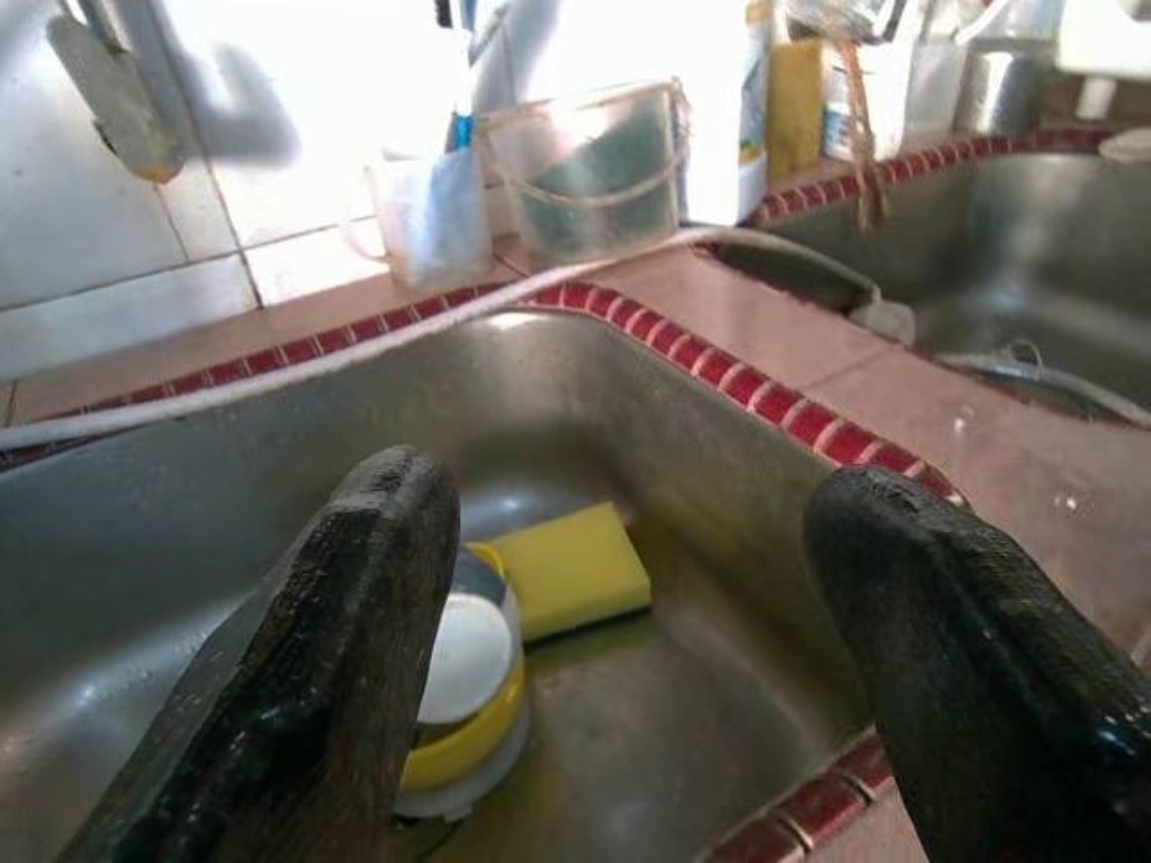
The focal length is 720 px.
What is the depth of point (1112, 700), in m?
0.058
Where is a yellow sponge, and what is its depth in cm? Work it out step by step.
Location: (572, 567)
Opposite edges: (555, 520), (588, 623)
Size in pixels = √((588 - 555)² + (623 - 520)²) = 108 px
Real size ≈ 6.5 cm
Depth = focal length · real size / size in pixels = 720 · 6.5 / 108 = 43.3 cm
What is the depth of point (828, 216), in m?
0.551
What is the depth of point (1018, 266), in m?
0.657
